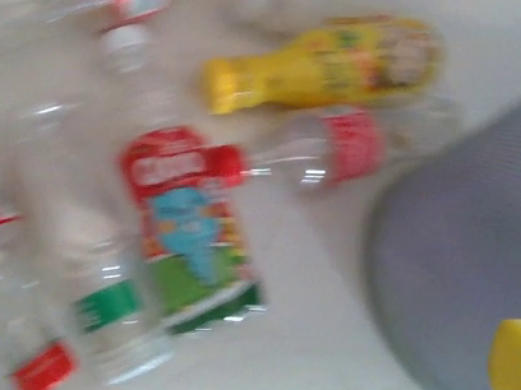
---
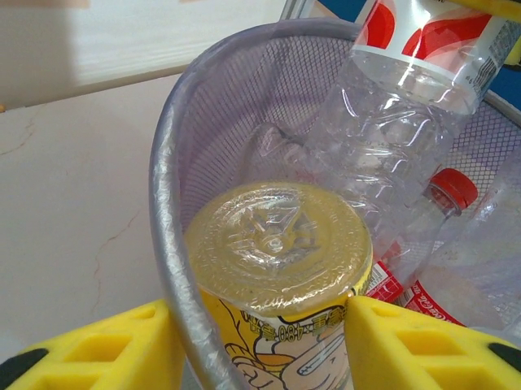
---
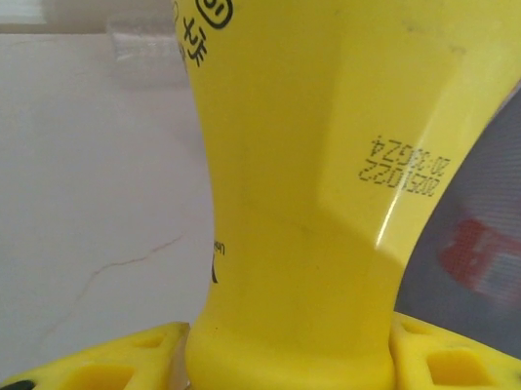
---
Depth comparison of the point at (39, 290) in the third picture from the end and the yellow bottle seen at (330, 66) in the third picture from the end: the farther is the yellow bottle seen at (330, 66) in the third picture from the end.
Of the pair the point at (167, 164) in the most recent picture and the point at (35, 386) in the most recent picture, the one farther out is the point at (167, 164) in the most recent picture.
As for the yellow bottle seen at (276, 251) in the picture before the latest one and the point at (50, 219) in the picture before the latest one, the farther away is the point at (50, 219) in the picture before the latest one.
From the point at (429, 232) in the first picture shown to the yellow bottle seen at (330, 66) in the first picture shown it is 14.5 cm.
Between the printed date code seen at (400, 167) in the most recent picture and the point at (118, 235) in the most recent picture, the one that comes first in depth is the printed date code seen at (400, 167) in the most recent picture.
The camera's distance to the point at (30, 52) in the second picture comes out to 40.2 cm.
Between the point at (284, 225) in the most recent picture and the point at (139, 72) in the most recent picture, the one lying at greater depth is the point at (139, 72) in the most recent picture.
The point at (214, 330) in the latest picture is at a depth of 6.9 cm.
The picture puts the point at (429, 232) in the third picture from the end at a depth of 36.0 cm.
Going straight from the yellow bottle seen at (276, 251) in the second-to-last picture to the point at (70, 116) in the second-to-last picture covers 45.1 cm.
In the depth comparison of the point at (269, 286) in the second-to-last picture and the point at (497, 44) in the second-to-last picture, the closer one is the point at (269, 286) in the second-to-last picture.
